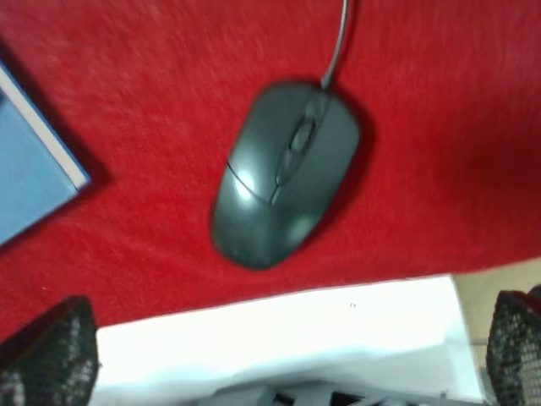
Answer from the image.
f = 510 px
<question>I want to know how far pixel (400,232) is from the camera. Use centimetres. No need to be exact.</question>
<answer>30 centimetres.</answer>
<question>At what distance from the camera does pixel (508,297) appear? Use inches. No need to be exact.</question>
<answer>Around 5 inches.</answer>
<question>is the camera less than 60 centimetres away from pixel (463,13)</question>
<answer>Yes</answer>
